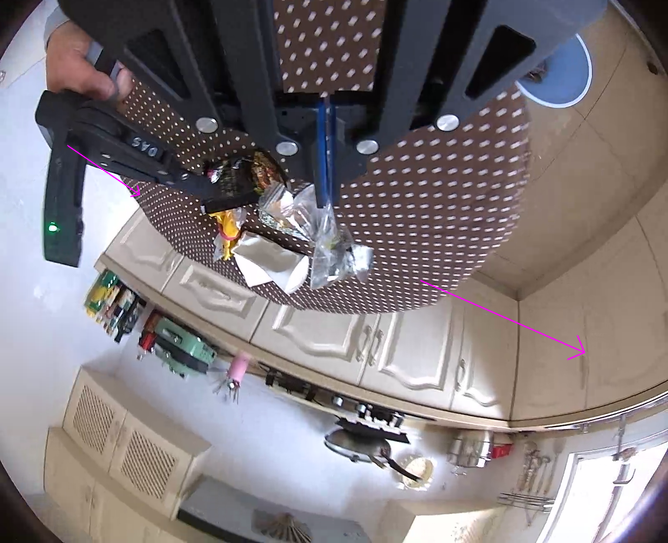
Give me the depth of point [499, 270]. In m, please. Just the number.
1.171

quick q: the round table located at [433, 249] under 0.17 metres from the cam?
No

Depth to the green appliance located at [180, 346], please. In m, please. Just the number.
0.866

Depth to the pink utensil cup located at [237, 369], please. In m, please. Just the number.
1.127

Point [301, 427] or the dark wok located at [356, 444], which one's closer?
dark wok located at [356, 444]

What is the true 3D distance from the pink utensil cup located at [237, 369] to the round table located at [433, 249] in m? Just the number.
1.173

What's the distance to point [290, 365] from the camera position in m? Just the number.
0.817

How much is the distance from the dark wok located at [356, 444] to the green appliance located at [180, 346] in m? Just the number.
0.839

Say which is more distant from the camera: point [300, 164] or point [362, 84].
point [362, 84]

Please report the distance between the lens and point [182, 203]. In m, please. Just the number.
0.325

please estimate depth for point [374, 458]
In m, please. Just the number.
0.830

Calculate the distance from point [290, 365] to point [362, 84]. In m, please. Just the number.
0.836

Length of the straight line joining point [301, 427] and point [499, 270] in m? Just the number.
1.355

